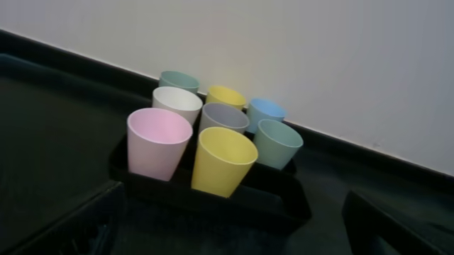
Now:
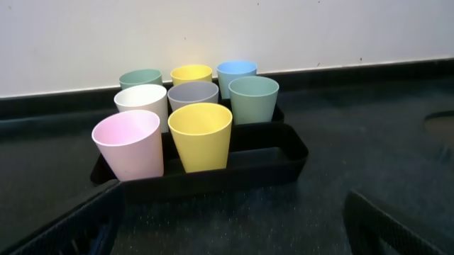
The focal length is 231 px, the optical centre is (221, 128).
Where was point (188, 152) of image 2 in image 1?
[206, 172]
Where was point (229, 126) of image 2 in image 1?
[251, 163]
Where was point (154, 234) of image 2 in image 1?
[144, 235]
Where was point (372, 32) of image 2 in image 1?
[396, 126]
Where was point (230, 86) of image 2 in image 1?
[259, 124]
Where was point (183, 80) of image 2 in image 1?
[218, 99]
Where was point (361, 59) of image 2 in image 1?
[378, 146]
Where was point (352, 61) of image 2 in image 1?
[370, 144]
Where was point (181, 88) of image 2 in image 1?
[216, 108]
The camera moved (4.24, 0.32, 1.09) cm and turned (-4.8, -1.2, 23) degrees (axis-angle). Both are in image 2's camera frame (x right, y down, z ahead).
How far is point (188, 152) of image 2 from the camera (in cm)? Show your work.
Match in image 1: (206, 172)
Lens distortion: small
With the camera's turn undone = (206, 172) rotated by (4.8, 1.2, -23) degrees = (225, 154)
Shift in x = 225 - 188 = 37 px
Pixels from centre = 225 - 221 = 4 px
Depth = (focal length * move right - pixels from centre * move ahead) / shift = (231 * 4.24 - 4 * 1.09) / 37 = (979.44 - 4.36) / 37 = 975.08 / 37 = 26.4 cm
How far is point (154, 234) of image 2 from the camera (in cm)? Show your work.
Match in image 1: (144, 235)
Lens distortion: small
With the camera's turn undone = (144, 235) rotated by (4.8, 1.2, -23) degrees = (194, 232)
Shift in x = 194 - 154 = 40 px
Pixels from centre = 194 - 221 = -27 px
Depth = (focal length * move right - pixels from centre * move ahead) / shift = (231 * 4.24 - (-27) * 1.09) / 40 = (979.44 - (-29.43)) / 40 = 1008.87 / 40 = 25.2 cm
